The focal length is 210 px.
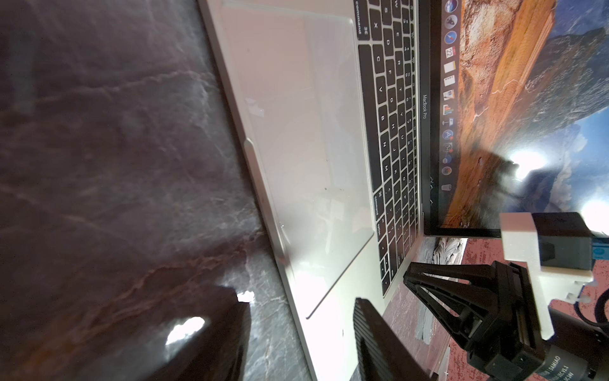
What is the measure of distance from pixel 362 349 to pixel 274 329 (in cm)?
4.8

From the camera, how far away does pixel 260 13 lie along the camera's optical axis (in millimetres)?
82

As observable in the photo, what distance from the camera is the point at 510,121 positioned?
203 millimetres

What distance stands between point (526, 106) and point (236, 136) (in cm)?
26.1

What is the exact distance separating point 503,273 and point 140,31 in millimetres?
318

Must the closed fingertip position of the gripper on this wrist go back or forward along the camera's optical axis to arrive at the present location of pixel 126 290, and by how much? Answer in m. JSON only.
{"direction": "back", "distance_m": 0.029}

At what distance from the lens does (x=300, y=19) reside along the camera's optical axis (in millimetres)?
96

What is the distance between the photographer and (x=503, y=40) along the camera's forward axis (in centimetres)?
18.5

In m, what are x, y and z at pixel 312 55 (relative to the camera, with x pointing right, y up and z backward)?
(0.005, 0.061, -0.103)

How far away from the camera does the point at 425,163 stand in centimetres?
24.3

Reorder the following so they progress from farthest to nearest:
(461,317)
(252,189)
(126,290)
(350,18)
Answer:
(461,317) → (350,18) → (252,189) → (126,290)

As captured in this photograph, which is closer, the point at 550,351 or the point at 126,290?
the point at 126,290

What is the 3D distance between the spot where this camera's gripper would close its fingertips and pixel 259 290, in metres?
0.02

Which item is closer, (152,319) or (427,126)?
(152,319)

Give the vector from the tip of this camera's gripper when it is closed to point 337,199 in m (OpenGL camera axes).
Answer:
(0.021, 0.044, -0.034)

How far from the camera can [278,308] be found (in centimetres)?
11.3

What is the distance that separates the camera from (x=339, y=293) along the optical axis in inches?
5.49

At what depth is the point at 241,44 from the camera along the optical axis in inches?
3.05

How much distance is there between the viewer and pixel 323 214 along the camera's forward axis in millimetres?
120

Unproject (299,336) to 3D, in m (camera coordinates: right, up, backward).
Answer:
(-0.001, -0.077, -0.120)

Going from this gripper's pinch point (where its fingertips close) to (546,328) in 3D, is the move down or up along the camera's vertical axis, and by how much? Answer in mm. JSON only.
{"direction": "down", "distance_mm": 56}

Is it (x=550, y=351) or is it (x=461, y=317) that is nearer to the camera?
(x=550, y=351)

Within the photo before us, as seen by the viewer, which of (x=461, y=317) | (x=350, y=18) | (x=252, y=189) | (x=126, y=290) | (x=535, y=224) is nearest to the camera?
(x=126, y=290)

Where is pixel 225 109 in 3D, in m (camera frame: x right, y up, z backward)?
(-0.030, 0.029, -0.082)

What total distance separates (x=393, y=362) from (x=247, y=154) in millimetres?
81

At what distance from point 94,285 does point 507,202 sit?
12.87 inches

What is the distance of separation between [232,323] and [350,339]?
11.3 cm
